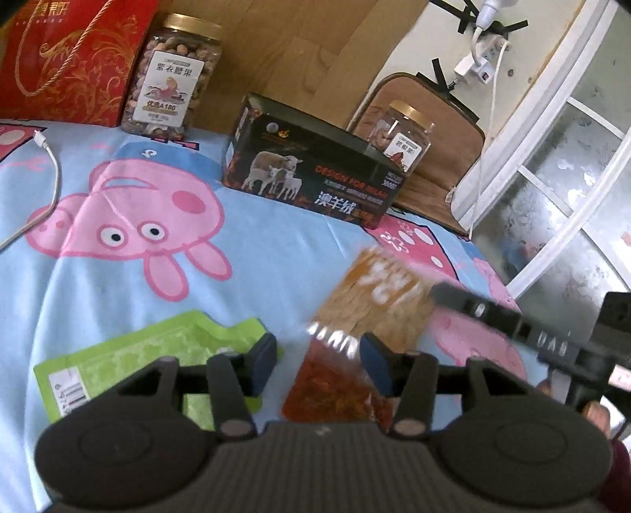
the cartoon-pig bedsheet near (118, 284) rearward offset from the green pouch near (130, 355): 2cm
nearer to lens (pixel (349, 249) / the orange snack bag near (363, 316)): the orange snack bag near (363, 316)
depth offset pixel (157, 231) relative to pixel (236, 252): -3cm
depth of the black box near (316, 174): 29cm
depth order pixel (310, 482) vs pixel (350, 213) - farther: pixel (350, 213)
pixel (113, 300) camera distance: 13cm
